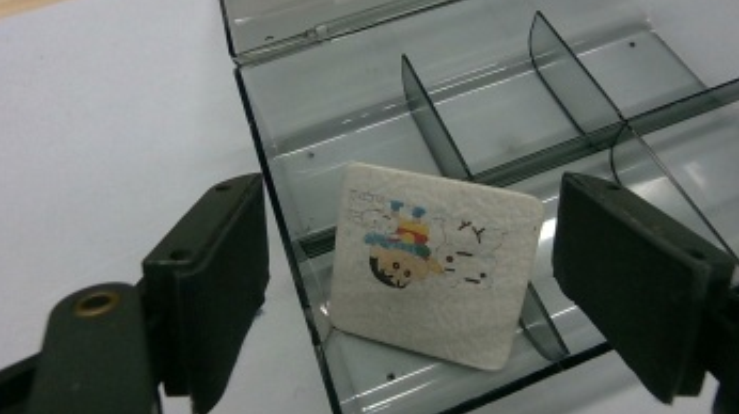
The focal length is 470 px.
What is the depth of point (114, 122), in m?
0.220
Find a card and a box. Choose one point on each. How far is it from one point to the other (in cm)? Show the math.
Card: at (434, 233), depth ≈ 14.0 cm
Box: at (494, 50), depth ≈ 20.5 cm
Offset across the image ≈ 8.0 cm
Depth offset = 20.5 - 14.0 = 6.5 cm
Straight-line distance = sqrt(offset across the image^2 + depth offset^2) = sqrt(8.0^2 + 6.5^2) = 10.3 cm
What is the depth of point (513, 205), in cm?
13.0
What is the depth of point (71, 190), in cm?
20.3
